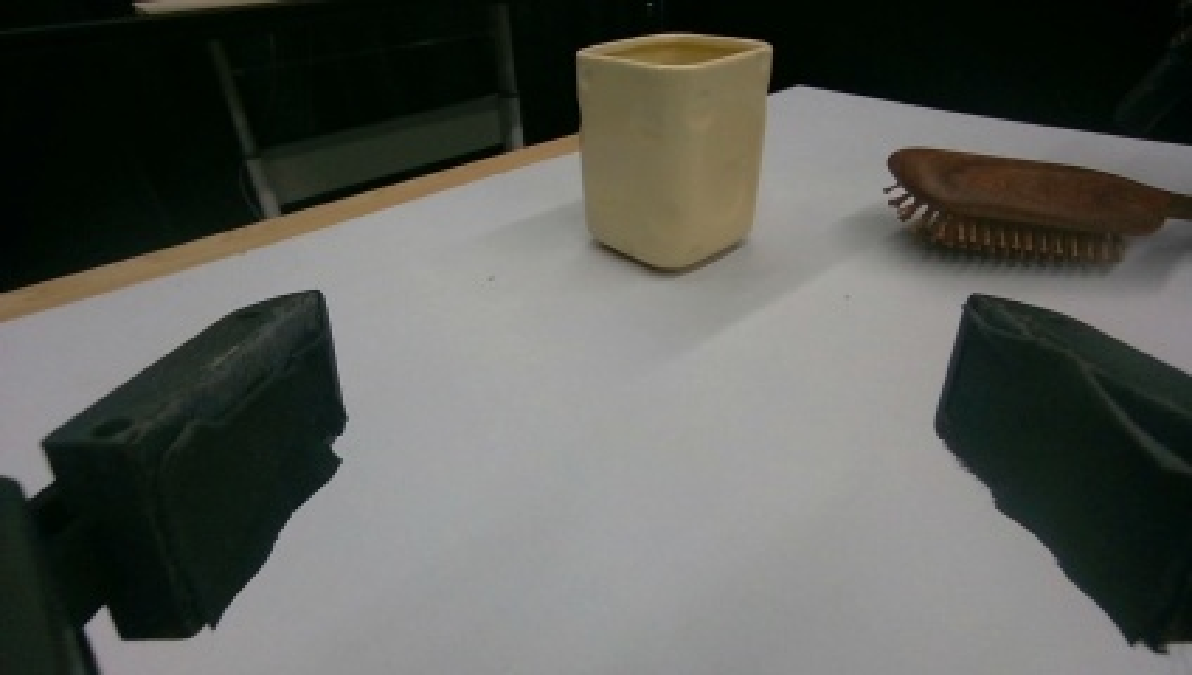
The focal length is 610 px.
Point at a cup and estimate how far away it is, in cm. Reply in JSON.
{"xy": [673, 85], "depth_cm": 28.0}
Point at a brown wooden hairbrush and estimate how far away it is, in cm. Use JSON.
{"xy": [1007, 206], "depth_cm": 32.0}
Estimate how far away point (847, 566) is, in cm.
18.7
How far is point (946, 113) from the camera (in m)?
0.58
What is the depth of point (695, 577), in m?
0.19
